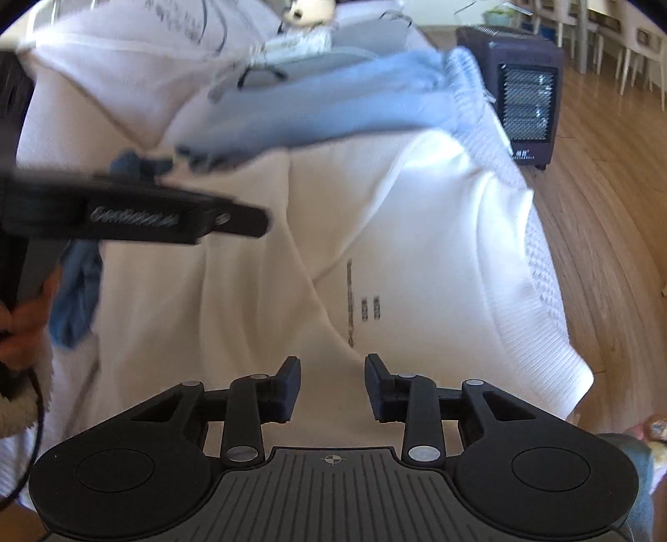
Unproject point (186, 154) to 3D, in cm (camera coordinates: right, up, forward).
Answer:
(-17.0, 15.3, 30.2)

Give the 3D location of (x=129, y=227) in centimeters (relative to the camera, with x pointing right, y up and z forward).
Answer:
(-7.1, 2.1, 8.8)

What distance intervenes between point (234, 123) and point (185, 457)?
0.33 metres

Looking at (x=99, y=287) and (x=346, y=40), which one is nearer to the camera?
(x=99, y=287)

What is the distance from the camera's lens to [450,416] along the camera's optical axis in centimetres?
8.7

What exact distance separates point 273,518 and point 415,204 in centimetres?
22.0

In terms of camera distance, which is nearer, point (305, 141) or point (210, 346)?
point (210, 346)

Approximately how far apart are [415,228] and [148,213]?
0.17m

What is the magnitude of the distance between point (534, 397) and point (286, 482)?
158 mm

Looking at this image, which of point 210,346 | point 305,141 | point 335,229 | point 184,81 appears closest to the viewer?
point 210,346

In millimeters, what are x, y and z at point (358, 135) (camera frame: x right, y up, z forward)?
(21, 141, 261)

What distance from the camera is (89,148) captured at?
0.37m

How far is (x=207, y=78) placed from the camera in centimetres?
64.4

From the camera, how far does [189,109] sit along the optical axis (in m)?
0.55

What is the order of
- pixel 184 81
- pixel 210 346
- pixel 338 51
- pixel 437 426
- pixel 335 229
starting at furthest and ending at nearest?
pixel 184 81 > pixel 338 51 > pixel 335 229 > pixel 210 346 > pixel 437 426

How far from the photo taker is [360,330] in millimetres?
196

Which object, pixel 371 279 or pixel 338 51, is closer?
pixel 371 279

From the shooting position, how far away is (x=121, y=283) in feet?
0.93

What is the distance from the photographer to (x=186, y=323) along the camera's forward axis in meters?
0.24

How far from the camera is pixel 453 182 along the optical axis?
0.724 ft

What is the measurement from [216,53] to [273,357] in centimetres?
95.8

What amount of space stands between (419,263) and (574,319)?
0.56 m

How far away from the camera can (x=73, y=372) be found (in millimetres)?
255
